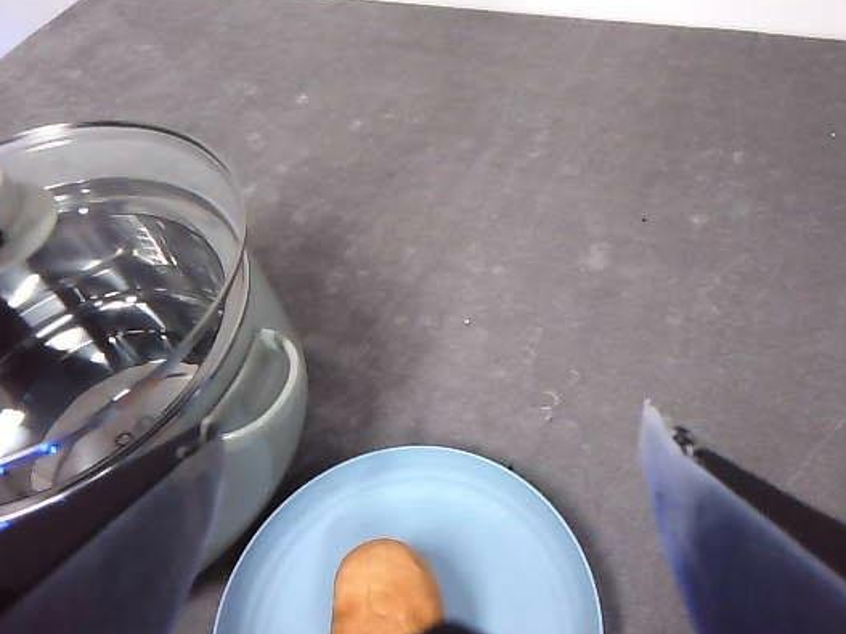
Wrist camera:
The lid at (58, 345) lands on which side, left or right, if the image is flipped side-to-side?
Right.

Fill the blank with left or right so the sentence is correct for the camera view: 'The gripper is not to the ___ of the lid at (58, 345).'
Left.

